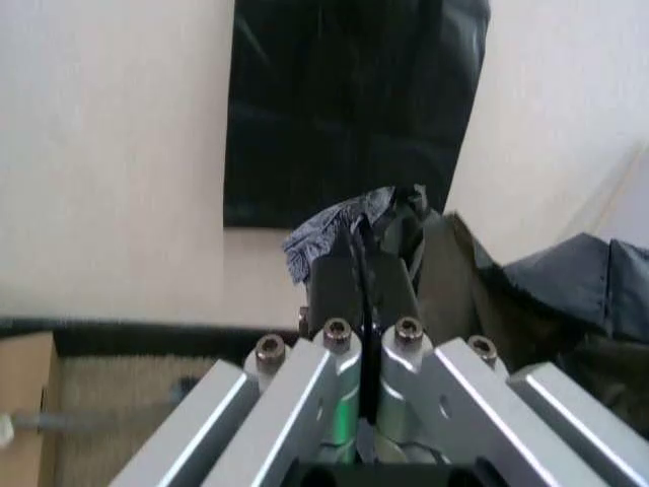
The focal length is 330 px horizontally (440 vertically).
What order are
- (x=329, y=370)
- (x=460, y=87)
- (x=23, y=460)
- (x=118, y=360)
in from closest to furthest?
(x=329, y=370) → (x=23, y=460) → (x=460, y=87) → (x=118, y=360)

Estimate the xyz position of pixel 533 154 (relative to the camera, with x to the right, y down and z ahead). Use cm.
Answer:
(33.4, -10.9, 52.3)

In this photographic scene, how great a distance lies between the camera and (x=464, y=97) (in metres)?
0.43

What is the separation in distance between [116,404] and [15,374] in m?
0.11

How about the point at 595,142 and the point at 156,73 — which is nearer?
the point at 156,73

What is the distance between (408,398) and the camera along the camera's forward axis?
0.09m

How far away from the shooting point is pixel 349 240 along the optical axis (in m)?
0.14

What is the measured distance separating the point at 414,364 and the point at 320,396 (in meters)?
0.03

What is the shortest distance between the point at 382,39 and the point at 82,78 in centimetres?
33.1

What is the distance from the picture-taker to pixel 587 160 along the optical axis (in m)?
0.56

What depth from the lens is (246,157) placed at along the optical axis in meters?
0.39

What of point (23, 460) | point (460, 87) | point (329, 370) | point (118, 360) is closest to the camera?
point (329, 370)

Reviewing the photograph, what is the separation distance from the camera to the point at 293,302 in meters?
0.54

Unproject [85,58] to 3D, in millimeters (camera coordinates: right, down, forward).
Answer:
(-252, -148, 341)

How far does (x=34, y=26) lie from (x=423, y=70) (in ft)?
1.37

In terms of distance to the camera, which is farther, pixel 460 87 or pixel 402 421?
pixel 460 87

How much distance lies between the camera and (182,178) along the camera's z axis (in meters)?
0.41

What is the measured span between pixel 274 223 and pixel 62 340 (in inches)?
13.24

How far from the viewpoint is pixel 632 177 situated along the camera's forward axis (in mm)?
586

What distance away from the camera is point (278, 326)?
1.834 ft

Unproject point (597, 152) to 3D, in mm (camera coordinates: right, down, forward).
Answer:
(462, -118, 554)

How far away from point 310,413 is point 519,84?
52.4cm

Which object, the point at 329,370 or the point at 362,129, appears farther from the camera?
the point at 362,129
